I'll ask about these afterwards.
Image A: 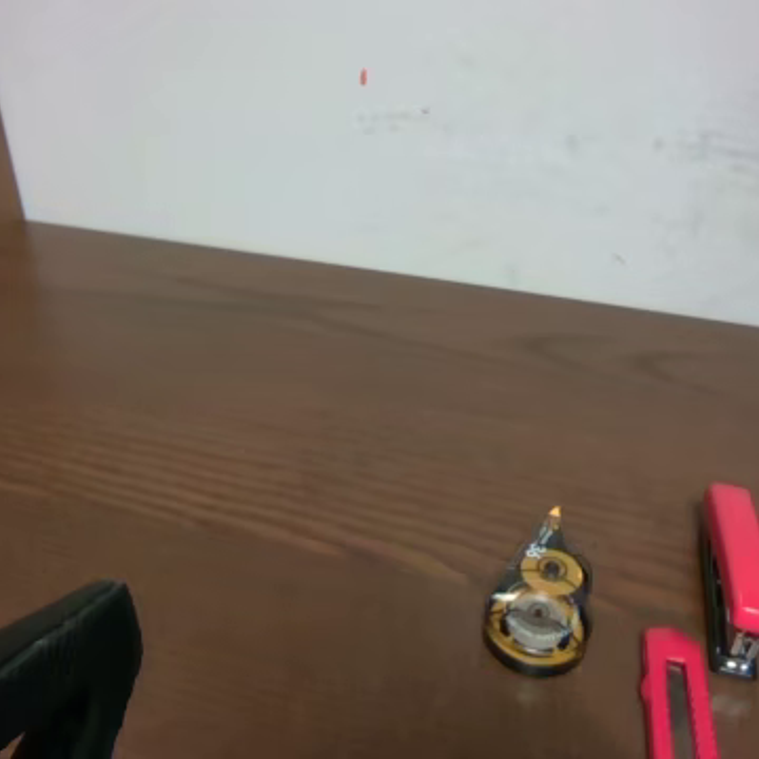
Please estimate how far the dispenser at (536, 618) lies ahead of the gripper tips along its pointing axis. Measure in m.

0.148 meters.

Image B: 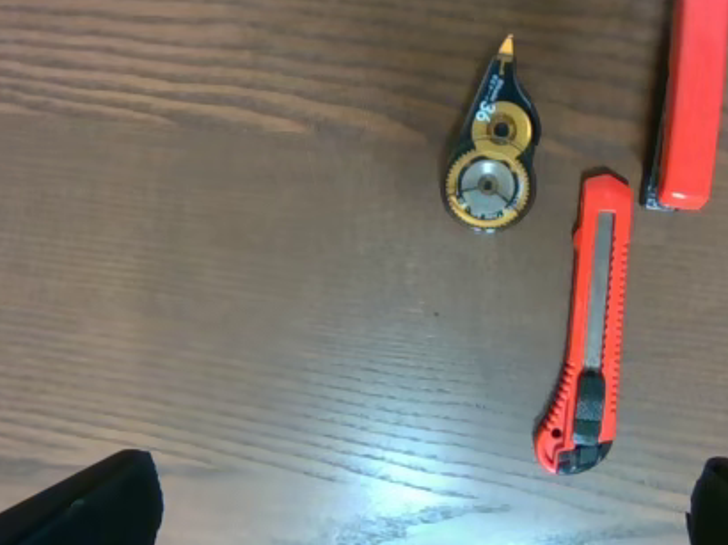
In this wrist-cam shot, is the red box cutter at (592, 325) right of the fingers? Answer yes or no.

Yes.

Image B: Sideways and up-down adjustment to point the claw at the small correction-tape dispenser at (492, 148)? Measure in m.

0.035 meters right, 0.007 meters up.

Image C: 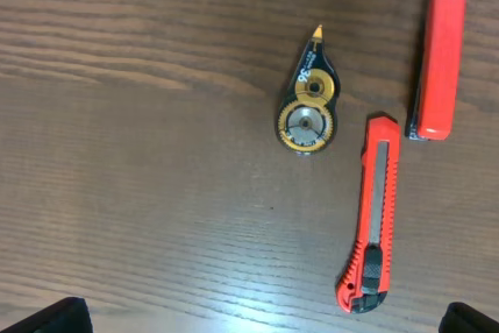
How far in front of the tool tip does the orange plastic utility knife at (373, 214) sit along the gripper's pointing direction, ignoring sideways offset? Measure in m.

0.175 meters.

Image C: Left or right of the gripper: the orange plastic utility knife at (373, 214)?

Right.

